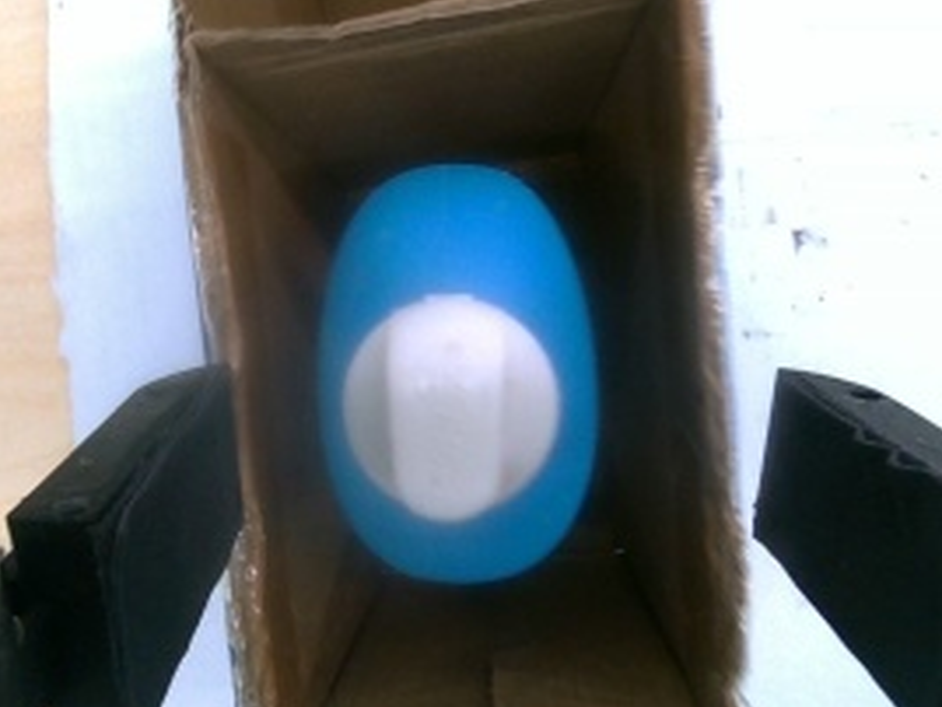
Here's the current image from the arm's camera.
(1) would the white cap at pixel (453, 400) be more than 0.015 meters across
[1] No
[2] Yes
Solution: 2
